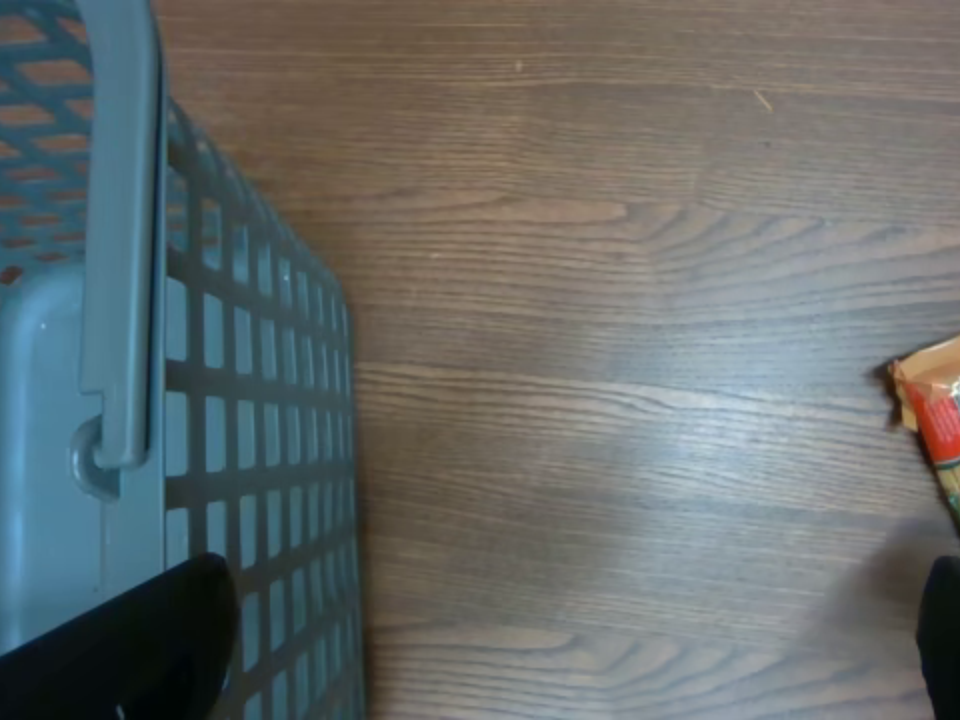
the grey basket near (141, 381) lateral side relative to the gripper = Left.
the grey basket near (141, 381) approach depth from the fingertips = 75 millimeters.
